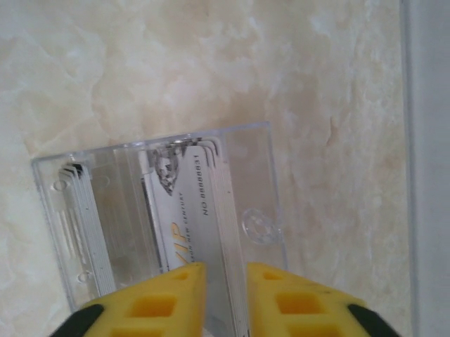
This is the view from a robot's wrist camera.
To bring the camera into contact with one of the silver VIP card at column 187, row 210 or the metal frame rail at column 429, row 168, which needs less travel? the silver VIP card
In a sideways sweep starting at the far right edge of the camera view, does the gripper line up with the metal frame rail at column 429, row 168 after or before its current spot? before
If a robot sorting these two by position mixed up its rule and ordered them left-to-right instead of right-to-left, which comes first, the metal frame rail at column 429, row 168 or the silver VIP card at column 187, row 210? the silver VIP card
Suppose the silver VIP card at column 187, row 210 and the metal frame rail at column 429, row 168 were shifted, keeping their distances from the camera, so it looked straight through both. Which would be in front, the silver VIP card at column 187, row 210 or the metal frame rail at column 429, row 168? the silver VIP card
